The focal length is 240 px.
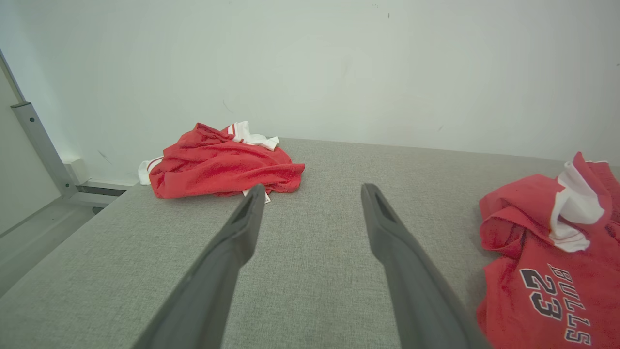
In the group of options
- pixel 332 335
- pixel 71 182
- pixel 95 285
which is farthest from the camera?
pixel 71 182

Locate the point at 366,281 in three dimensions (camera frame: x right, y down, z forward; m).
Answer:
(0.052, 0.089, 0.217)

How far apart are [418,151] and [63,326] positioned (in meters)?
0.528

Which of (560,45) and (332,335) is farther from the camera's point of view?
(560,45)

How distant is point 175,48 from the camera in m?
0.592

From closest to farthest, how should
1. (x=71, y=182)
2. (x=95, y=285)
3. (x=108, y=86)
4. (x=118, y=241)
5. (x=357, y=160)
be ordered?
(x=95, y=285)
(x=118, y=241)
(x=357, y=160)
(x=108, y=86)
(x=71, y=182)

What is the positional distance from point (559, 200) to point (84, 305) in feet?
1.443

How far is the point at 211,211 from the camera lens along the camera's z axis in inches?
11.46

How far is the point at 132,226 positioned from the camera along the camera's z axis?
277mm

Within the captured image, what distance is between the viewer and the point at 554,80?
539 mm

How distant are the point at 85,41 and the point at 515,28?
107.3 cm

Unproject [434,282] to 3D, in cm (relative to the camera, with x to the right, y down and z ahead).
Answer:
(3.5, 2.8, 6.6)

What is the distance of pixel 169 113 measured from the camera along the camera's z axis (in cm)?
68.0

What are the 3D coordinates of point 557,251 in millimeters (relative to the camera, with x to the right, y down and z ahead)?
(232, 62, 210)

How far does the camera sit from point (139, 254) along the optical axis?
9.48 inches

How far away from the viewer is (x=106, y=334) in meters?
0.175

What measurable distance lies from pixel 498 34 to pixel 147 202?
76.7cm

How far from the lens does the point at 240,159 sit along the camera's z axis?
313mm

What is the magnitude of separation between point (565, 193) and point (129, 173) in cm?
105.6

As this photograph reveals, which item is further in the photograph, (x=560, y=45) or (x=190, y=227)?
(x=560, y=45)

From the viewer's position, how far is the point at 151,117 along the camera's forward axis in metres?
0.693

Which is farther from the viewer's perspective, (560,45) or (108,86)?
(108,86)

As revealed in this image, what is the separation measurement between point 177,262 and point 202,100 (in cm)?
54.9
